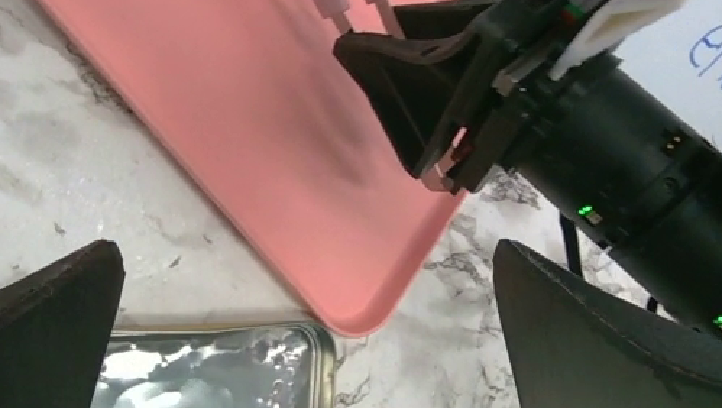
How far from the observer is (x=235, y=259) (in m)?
0.316

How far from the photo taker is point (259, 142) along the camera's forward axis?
1.058ft

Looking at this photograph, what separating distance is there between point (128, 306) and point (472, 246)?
0.797ft

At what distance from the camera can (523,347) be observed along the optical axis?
0.130 m

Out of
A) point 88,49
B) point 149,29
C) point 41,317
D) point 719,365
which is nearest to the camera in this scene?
point 719,365

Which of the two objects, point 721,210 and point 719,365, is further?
point 721,210

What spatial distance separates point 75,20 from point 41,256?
0.101m

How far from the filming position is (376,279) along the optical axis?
1.237 feet

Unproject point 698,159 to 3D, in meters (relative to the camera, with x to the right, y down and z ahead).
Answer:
(0.120, -0.016, 0.227)

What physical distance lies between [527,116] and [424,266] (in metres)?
0.201

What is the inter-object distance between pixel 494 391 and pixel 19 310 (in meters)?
0.403

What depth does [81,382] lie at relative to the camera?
0.405 ft

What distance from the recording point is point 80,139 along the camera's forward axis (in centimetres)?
26.4

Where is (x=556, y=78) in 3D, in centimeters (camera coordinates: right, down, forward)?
(6.7, -4.3, 21.7)

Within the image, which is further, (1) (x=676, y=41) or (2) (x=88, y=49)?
(1) (x=676, y=41)

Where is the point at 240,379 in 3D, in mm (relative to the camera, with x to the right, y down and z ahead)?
(-60, 87, 314)

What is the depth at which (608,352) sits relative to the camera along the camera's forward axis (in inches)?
3.57

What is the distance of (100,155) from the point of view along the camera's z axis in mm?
270

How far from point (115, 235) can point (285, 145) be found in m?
0.101

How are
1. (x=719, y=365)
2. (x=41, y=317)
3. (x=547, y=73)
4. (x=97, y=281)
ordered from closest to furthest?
(x=719, y=365), (x=41, y=317), (x=97, y=281), (x=547, y=73)

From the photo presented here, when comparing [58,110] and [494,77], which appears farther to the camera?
[58,110]

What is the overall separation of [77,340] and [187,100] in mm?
191

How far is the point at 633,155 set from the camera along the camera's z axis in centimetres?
22.7
